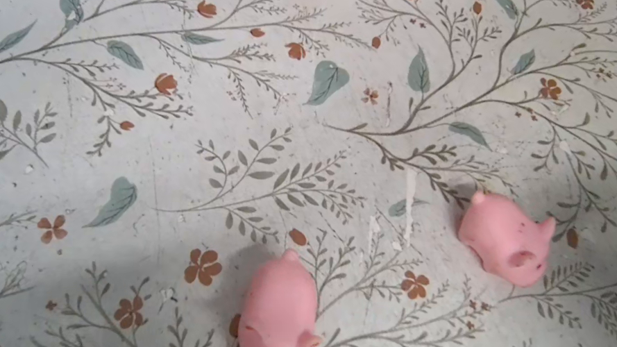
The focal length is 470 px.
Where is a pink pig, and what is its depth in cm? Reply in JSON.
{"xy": [277, 317], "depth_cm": 18.8}
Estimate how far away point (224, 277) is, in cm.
21.6
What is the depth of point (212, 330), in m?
0.206
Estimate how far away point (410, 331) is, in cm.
22.4
